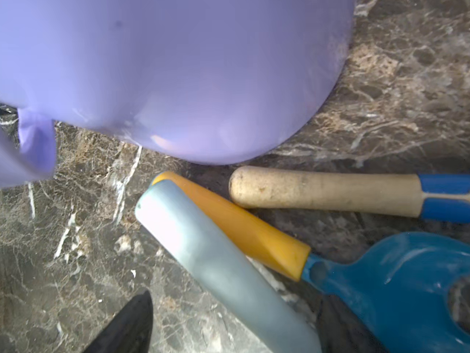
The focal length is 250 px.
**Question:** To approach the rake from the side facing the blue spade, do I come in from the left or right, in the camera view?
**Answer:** left

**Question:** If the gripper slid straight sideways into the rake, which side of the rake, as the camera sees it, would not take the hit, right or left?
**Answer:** right

